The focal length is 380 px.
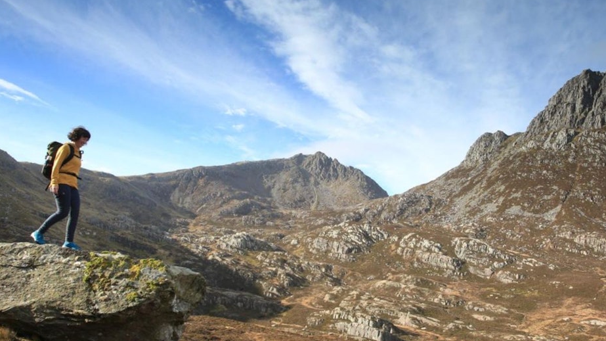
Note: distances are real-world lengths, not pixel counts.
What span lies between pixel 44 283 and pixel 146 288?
8.36 feet

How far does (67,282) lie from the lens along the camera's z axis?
36.1ft

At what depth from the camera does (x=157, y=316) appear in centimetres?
1205

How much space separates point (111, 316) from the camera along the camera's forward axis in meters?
10.9

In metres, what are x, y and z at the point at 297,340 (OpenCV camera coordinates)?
(-0.47, 28.39, 62.72)

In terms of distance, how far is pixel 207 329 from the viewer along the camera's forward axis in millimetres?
66146

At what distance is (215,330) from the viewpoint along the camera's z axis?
220ft

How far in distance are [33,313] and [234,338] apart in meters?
56.3

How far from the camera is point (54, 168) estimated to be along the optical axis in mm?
11586

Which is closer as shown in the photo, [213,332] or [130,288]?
[130,288]

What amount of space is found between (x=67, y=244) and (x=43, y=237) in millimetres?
717

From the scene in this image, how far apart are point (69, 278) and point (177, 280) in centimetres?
275

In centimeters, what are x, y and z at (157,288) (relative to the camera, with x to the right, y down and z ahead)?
(-401, 336, 1115)

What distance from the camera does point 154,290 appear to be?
11083mm

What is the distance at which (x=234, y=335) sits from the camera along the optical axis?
64.4 metres

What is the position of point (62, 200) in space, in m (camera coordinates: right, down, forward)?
(-6.85, 0.92, 11.79)

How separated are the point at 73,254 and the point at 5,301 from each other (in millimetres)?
1820

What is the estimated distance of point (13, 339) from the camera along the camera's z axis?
952 centimetres

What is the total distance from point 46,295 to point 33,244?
1.88m

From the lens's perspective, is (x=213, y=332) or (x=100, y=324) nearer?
(x=100, y=324)
